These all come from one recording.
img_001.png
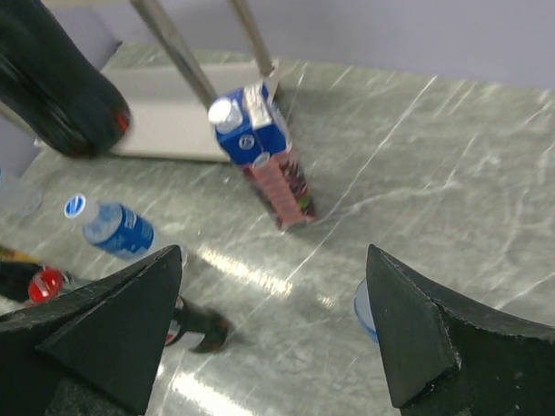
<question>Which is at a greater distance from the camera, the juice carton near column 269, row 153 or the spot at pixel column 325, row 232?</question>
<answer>The spot at pixel column 325, row 232.</answer>
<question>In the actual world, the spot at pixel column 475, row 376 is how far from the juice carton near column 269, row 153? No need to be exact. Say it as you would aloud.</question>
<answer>Thirty-four centimetres.</answer>
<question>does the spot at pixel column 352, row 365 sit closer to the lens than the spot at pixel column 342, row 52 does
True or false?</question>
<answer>True.</answer>
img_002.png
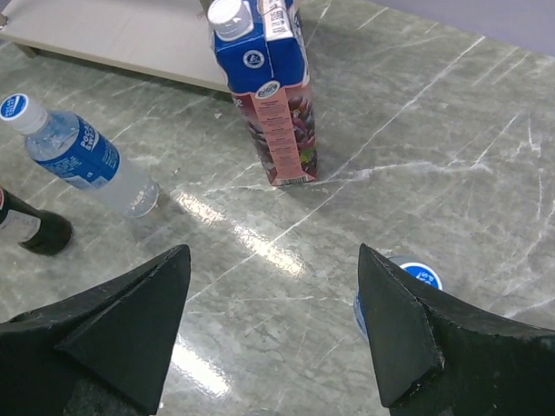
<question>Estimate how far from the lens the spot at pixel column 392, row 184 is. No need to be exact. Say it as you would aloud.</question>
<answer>Forty-four centimetres.</answer>
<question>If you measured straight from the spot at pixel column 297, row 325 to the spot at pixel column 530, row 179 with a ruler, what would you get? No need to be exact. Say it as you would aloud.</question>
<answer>Thirty-two centimetres.</answer>
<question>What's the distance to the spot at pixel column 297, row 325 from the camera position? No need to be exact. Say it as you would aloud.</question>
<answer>Forty centimetres.</answer>
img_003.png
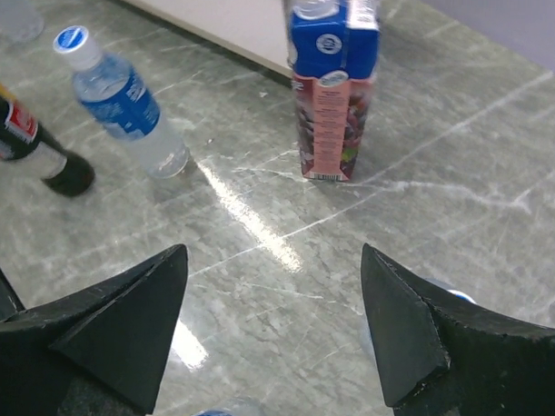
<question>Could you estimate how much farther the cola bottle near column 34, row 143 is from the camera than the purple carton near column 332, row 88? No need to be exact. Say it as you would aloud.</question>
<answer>Ten centimetres.</answer>
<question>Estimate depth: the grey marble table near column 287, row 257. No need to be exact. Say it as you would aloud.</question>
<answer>Forty-two centimetres.</answer>
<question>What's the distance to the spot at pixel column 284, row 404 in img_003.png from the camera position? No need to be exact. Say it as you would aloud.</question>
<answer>Thirty-seven centimetres.</answer>
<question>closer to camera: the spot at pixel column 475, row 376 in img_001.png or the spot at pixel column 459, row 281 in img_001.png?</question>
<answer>The spot at pixel column 475, row 376 in img_001.png.</answer>
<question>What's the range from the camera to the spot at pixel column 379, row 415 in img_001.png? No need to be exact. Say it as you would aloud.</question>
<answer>Forty-one centimetres.</answer>
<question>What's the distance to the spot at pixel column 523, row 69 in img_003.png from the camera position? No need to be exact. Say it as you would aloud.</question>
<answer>Forty-eight centimetres.</answer>
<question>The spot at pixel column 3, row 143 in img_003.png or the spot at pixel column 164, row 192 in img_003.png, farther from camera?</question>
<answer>The spot at pixel column 164, row 192 in img_003.png.</answer>
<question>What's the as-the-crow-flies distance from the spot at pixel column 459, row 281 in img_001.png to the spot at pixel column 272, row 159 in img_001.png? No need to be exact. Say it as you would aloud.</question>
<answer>Twenty-nine centimetres.</answer>
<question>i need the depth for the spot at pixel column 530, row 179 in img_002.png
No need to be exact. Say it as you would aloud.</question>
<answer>Forty-one centimetres.</answer>
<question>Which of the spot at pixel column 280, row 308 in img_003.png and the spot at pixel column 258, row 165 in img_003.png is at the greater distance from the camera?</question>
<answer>The spot at pixel column 258, row 165 in img_003.png.</answer>
